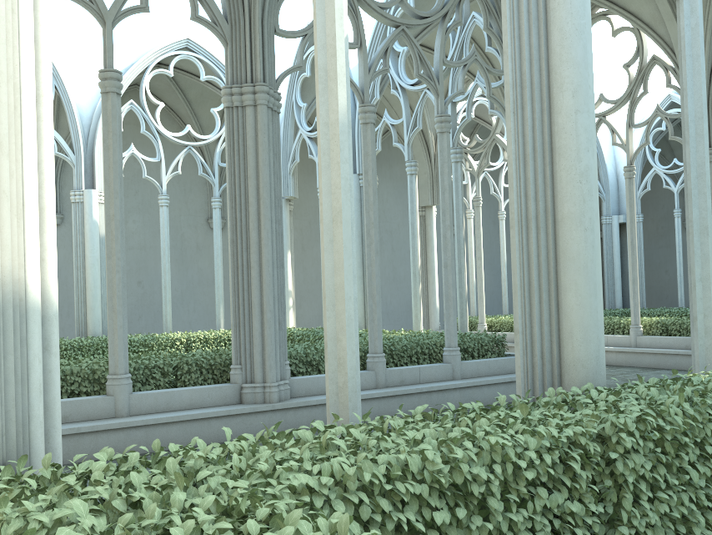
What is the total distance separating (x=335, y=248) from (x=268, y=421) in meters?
4.84

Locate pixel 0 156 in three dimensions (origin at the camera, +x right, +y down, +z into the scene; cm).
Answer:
(-140, -44, 291)

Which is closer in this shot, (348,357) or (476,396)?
(348,357)

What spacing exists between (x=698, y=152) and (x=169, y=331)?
517 inches

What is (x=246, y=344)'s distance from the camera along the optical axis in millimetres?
8563

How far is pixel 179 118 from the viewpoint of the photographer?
70.6 feet

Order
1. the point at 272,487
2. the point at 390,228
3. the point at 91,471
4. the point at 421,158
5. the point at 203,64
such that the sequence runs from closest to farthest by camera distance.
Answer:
the point at 272,487, the point at 91,471, the point at 203,64, the point at 421,158, the point at 390,228

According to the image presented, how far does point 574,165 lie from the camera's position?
4.66 meters

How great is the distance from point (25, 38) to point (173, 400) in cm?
558

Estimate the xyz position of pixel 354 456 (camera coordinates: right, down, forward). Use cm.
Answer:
(0, 73, 284)

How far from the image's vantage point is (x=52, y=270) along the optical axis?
10.5ft

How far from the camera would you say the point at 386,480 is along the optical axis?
9.67 feet

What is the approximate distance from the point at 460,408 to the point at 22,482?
80.6 inches

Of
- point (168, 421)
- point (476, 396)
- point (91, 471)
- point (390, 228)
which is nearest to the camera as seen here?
point (91, 471)

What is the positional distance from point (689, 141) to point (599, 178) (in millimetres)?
20583

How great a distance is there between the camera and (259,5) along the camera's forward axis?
875 centimetres

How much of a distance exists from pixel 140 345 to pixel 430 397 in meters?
7.94

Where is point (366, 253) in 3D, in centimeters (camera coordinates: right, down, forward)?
(14, -18, 968)

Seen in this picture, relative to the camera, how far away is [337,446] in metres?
3.30

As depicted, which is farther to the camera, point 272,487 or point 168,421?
point 168,421

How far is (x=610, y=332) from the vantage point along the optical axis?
1624cm

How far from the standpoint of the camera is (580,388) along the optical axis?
435cm
